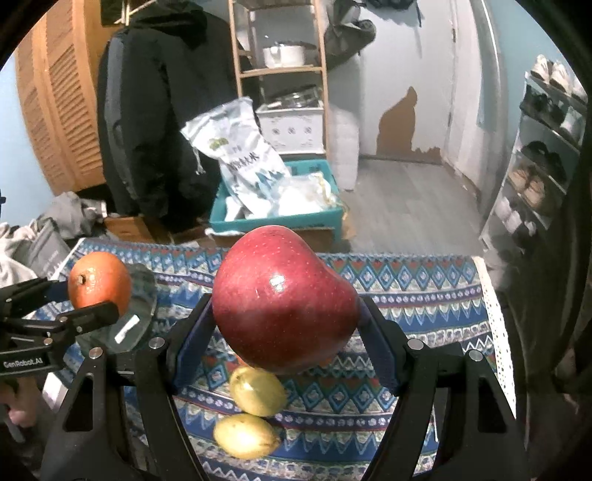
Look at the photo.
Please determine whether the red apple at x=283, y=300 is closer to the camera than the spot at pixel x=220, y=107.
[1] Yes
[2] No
1
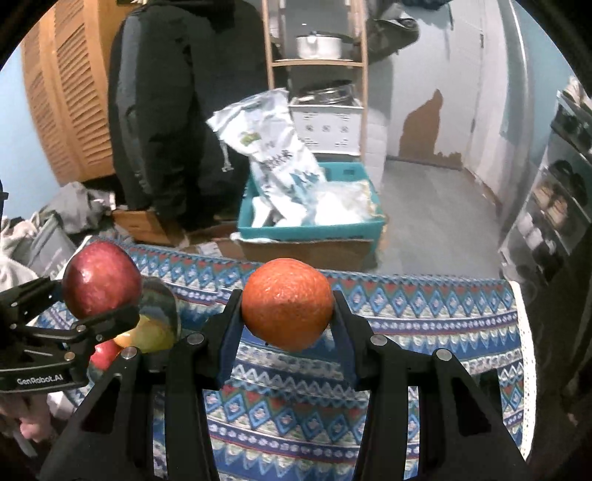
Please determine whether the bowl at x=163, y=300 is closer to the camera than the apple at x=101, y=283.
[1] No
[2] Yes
1
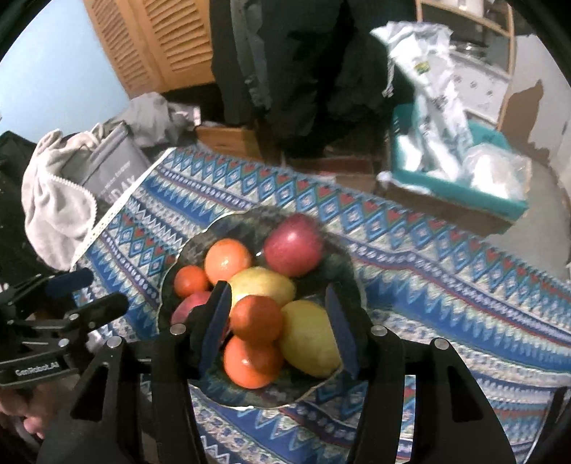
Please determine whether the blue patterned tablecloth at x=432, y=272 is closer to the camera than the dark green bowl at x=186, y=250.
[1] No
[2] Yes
2
